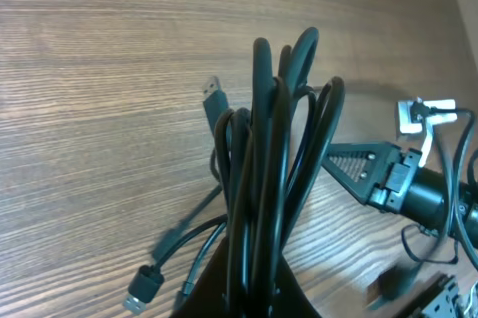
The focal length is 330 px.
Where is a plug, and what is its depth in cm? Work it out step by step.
Location: (148, 279)
Opposite edges: (131, 283), (153, 296)
Size in the image = √((153 − 131)² + (296 − 283)²) = 26 px
Physical size ≈ 2.4 cm
Distance from the camera = focal length × physical size ÷ size in the image = 330 × 2.4 ÷ 26 = 30.5 cm
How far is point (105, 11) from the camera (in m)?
0.32
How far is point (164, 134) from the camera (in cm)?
33.2
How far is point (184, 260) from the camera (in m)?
0.32
